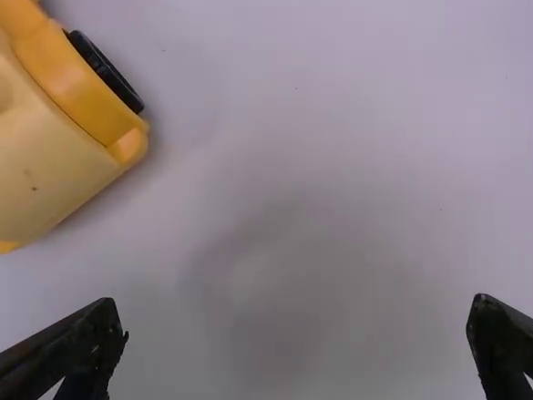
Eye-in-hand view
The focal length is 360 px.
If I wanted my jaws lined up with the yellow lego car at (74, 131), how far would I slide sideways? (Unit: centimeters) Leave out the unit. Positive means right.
-5.1
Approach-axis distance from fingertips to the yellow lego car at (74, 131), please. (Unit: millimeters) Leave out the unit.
8
